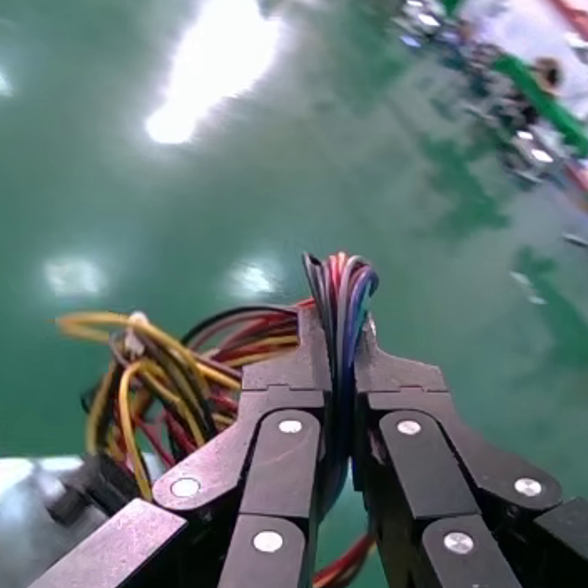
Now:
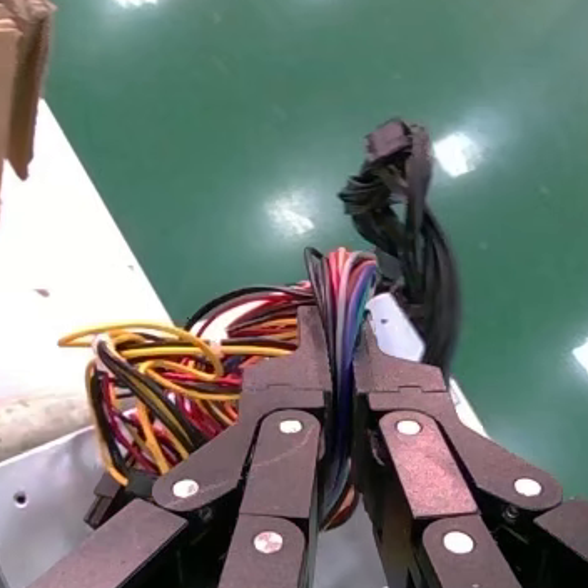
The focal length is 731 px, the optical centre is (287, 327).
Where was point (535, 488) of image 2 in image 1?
on the gripper
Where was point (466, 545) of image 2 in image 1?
on the gripper
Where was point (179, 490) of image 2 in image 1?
on the gripper
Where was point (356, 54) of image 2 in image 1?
hidden
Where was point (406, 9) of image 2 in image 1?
hidden
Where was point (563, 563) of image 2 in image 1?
on the gripper
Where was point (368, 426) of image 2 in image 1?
on the gripper
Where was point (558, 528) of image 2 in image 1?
on the gripper
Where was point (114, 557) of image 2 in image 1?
on the gripper
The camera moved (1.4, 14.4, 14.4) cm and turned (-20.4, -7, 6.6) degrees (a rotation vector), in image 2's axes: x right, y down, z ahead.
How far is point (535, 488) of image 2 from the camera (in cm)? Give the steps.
In image 1: it moves with the camera, so can't triangulate
Estimated depth: about 9.9 cm
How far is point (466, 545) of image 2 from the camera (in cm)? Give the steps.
In image 1: it moves with the camera, so can't triangulate
Estimated depth: about 8.9 cm
